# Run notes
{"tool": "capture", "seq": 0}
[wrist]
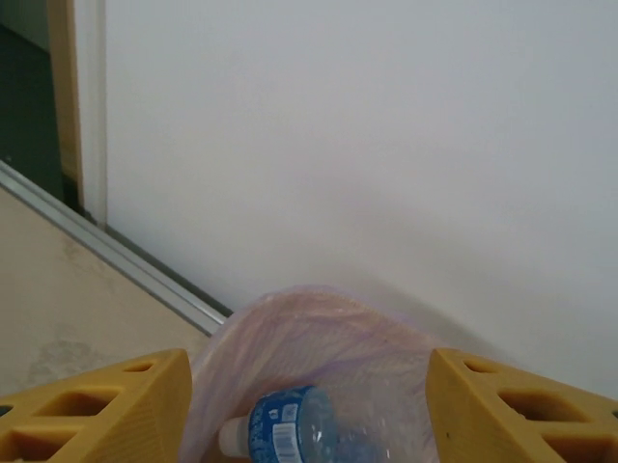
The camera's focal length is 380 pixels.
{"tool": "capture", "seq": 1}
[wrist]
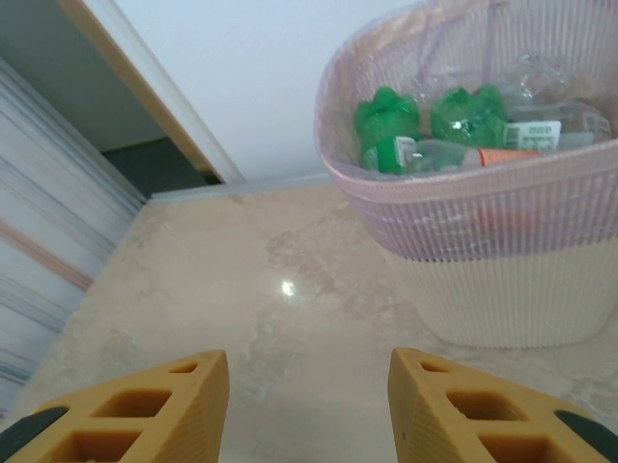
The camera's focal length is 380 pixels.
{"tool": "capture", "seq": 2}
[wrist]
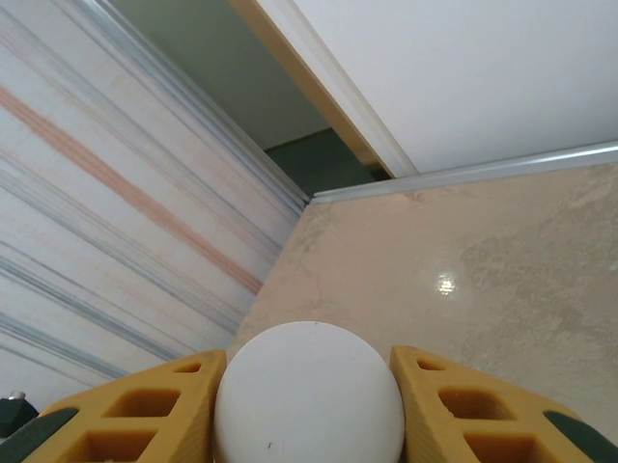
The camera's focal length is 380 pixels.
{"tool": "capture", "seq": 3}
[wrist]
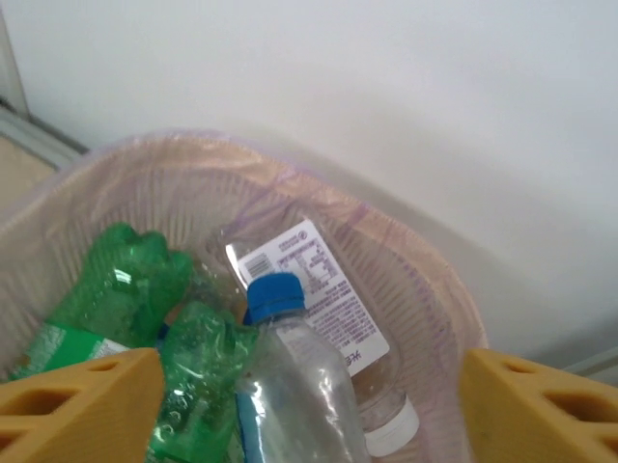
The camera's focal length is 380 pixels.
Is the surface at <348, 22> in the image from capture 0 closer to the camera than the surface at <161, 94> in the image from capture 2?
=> yes
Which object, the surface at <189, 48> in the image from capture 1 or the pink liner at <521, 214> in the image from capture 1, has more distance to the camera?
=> the surface at <189, 48> in the image from capture 1
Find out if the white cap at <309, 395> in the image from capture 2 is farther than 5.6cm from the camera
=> yes
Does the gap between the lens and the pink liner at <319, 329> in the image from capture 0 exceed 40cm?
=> no
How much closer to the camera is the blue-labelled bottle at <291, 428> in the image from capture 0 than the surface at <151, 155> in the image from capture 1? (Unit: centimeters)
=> 290.4cm
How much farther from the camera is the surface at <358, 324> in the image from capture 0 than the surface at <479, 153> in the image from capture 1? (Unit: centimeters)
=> 3.9cm
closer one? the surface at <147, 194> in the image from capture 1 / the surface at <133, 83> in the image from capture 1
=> the surface at <133, 83> in the image from capture 1
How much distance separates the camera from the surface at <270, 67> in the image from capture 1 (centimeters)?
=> 69.1cm
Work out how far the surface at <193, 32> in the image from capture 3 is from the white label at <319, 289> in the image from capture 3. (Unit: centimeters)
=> 36.9cm
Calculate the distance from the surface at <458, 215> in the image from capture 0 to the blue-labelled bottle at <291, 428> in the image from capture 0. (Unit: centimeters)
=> 29.0cm
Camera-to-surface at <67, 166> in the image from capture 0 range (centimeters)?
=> 73.3cm
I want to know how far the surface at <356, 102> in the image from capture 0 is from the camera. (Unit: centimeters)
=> 42.4cm
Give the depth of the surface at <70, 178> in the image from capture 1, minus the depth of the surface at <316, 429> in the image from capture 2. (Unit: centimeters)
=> 82.4cm
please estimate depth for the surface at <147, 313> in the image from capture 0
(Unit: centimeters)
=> 57.3cm
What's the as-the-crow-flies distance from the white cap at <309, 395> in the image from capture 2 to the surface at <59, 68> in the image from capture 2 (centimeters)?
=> 81.6cm
